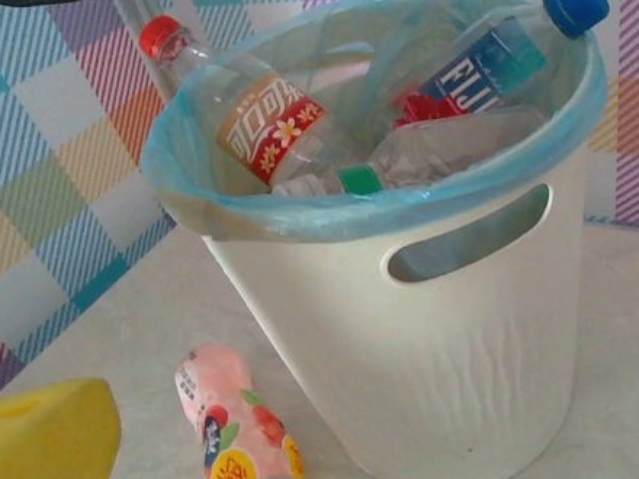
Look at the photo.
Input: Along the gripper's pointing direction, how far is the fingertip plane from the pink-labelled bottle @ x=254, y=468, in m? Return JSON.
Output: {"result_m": 0.211}
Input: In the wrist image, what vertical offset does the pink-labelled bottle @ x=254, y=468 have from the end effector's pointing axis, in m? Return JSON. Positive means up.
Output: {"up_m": -0.288}
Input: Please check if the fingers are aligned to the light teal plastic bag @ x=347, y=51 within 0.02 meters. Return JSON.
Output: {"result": false}
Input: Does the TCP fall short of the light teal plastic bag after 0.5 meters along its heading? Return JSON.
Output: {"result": false}
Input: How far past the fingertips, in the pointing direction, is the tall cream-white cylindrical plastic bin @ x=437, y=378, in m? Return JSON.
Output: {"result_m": 0.169}
